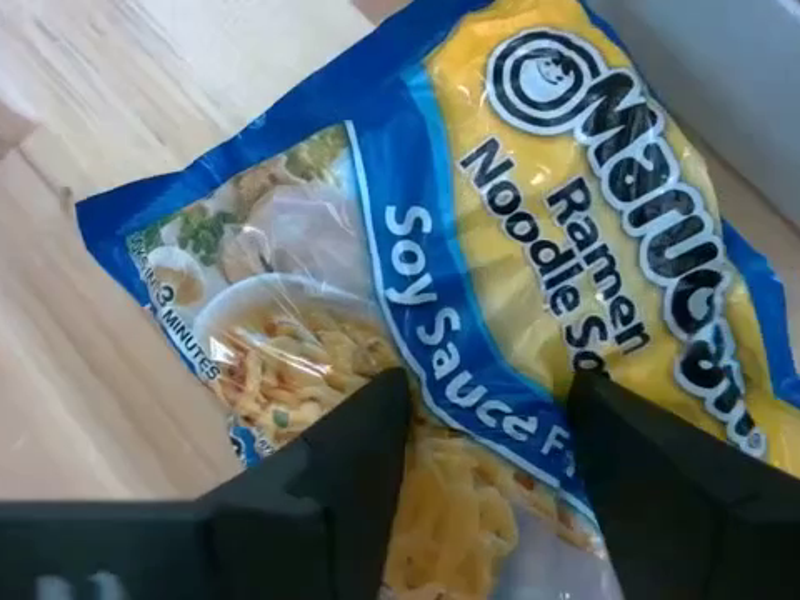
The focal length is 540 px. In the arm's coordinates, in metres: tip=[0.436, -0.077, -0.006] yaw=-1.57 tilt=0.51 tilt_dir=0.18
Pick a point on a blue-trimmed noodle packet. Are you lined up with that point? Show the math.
Blue-trimmed noodle packet: pixel (467, 317)
Going straight down, the gripper lands at: (490, 393)
Gap right in the image ~ -0.004 m
Gap up in the image ~ 0.013 m
Image right, in the arm's axes = (cos(yaw), sin(yaw)) = (cos(-1.57), sin(-1.57)) = (0.001, -1.000)
Image up, in the arm's axes = (-sin(yaw), cos(yaw)) = (1.000, 0.001)
Move = gap right * image right + gap up * image up = -0.004 * (0.001, -1.000) + 0.013 * (1.000, 0.001) = (0.013, 0.004) m
New position = tip + move = (0.436, -0.077) + (0.013, 0.004) = (0.449, -0.073) m
Distance to move = sqrt(0.013**2 + 0.004**2) = 0.014 m
Lined up (within 0.02 m)? 0.014 < 0.02, so yes
